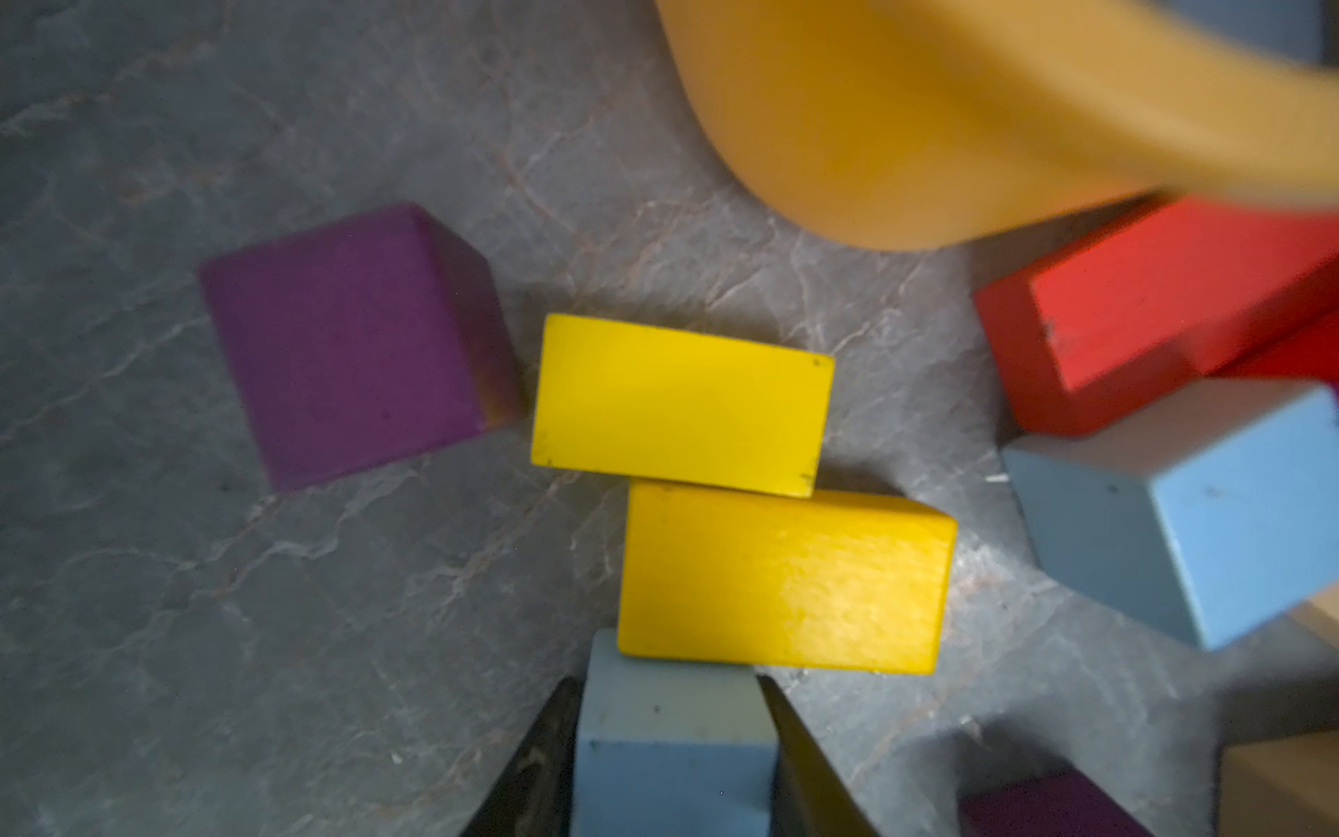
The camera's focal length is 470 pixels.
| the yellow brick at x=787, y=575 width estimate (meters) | 0.029 |
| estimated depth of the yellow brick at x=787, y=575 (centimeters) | 8.3 |
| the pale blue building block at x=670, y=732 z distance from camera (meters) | 0.070 |
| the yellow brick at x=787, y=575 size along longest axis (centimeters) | 5.9 |
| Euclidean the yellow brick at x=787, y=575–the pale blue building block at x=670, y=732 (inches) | 1.2 |
